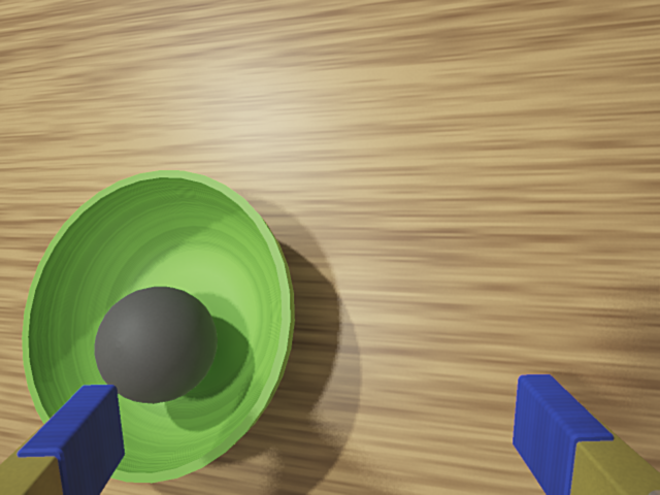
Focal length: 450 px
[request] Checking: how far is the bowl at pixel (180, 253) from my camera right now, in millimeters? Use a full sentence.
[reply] In this image, the depth of the bowl at pixel (180, 253) is roughly 199 millimeters.
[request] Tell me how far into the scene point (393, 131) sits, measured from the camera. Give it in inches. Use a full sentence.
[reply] The camera is separated from point (393, 131) by 7.4 inches.
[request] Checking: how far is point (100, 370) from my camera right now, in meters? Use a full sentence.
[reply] The distance between the lens and point (100, 370) is 0.154 meters.
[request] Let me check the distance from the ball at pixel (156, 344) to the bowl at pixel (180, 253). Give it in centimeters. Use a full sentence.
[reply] The real-world distance between the ball at pixel (156, 344) and the bowl at pixel (180, 253) is approximately 5.9 centimeters.
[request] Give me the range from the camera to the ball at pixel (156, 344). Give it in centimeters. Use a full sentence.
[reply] The distance between the lens and the ball at pixel (156, 344) is 14.9 centimeters.
